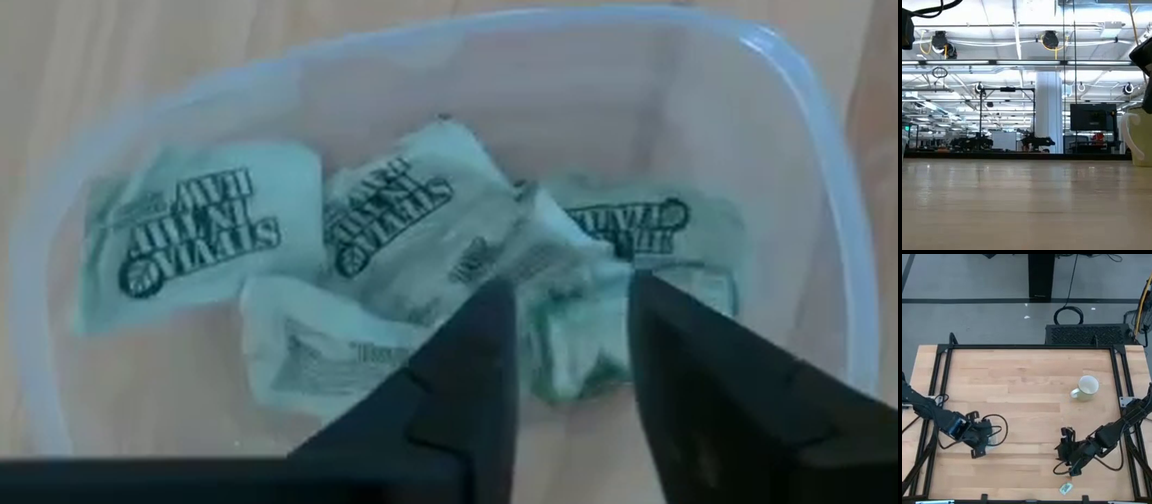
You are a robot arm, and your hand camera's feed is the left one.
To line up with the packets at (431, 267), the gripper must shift left.
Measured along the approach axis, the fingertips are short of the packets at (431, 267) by 3.1 cm.
